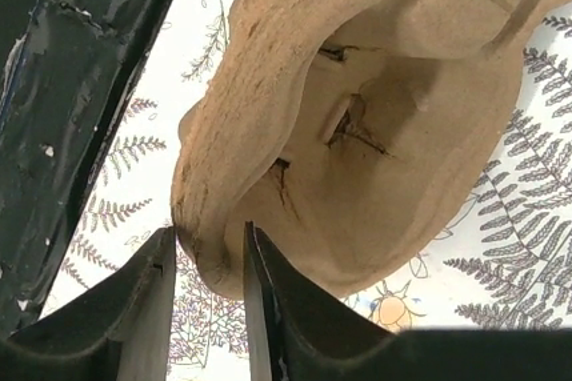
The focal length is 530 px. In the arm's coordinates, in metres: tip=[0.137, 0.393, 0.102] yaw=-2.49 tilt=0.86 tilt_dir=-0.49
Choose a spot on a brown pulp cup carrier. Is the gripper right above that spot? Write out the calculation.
Brown pulp cup carrier: pixel (344, 129)
Spot straight below the gripper: (209, 239)
Error right in the image ≈ 0.025 m
Error up in the image ≈ 0.030 m
Image right, in the arm's axes = (cos(yaw), sin(yaw)) = (cos(-2.49), sin(-2.49)) = (-0.795, -0.606)
Image up, in the arm's axes = (-sin(yaw), cos(yaw)) = (0.606, -0.795)
Move = error right × image right + error up × image up = 0.025 × (-0.795, -0.606) + 0.030 × (0.606, -0.795) = (-0.002, -0.039) m
Goal = tip + move = (0.137, 0.393) + (-0.002, -0.039) = (0.135, 0.354) m
Length of the move = √((-0.002)² + (-0.039)²) = 0.039 m
Lined up (within 0.02 m)? 0.039 ≥ 0.02, so no
